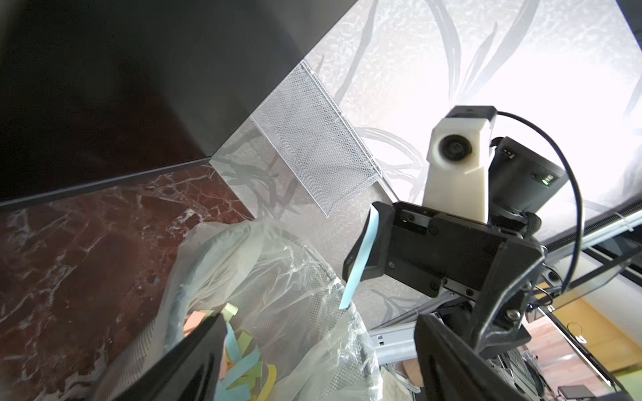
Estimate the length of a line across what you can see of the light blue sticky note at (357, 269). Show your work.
Physical span ≈ 7.7 cm
Edges: (346, 308), (376, 210)
Span in the image = √((376 − 346)² + (308 − 210)²) = 102 px
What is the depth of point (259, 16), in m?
0.193
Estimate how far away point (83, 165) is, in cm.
19.5
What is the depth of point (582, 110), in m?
0.524
